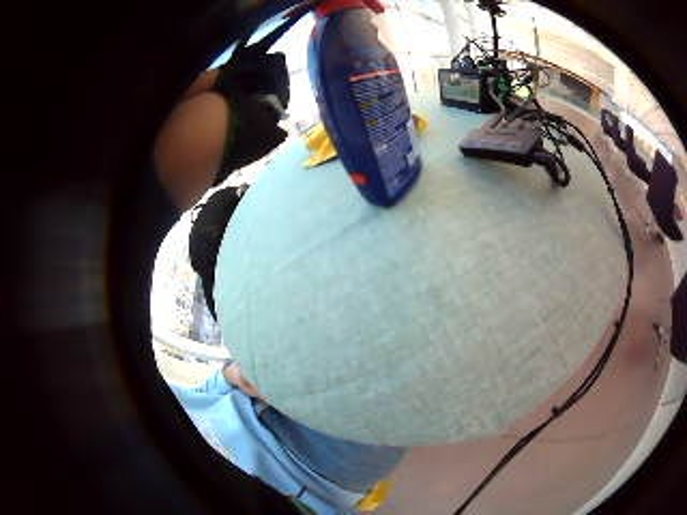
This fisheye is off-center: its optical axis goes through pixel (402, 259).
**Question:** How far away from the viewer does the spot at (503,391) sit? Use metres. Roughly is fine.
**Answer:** About 0.07 metres.

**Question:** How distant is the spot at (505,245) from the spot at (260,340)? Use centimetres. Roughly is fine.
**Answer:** About 24 centimetres.

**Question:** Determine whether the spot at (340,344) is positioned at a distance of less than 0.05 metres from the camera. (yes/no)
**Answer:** No.

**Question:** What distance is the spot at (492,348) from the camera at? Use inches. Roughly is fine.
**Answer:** About 3 inches.

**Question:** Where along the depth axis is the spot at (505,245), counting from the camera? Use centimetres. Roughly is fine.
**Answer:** About 11 centimetres.

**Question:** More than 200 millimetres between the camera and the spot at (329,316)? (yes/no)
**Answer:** No.

